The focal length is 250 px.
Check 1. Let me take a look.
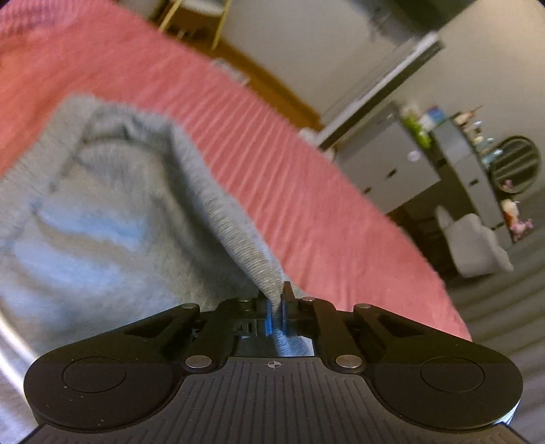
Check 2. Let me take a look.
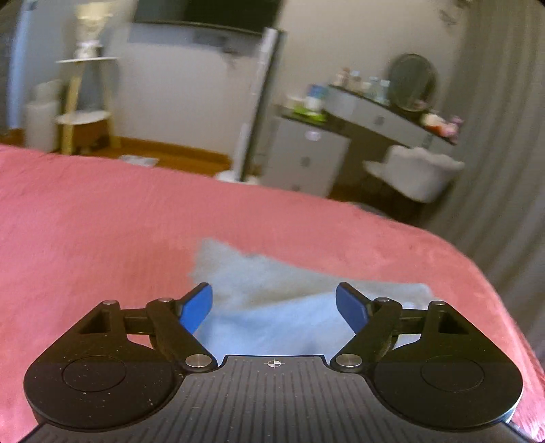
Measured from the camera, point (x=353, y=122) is 127.1 centimeters away.
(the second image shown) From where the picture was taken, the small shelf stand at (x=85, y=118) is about 124.2 centimeters away.
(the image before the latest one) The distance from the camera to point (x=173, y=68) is 27.2 centimeters.
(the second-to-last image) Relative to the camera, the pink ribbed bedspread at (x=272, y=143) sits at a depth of 32.3 centimeters.
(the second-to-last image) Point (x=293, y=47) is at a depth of 130.3 centimeters.
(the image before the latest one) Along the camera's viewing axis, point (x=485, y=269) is 102.2 centimeters out.
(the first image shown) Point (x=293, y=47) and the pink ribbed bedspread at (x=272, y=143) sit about 140.8 centimeters from each other.
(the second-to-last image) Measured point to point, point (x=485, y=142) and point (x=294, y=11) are 140.2 centimeters apart.
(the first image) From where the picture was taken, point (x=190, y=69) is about 29.2 centimeters away.
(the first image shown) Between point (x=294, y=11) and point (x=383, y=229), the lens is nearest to point (x=383, y=229).
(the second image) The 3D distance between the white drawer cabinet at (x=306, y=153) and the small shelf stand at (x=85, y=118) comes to 147.4 centimeters.
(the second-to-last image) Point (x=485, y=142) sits 107.1 centimeters from the camera.
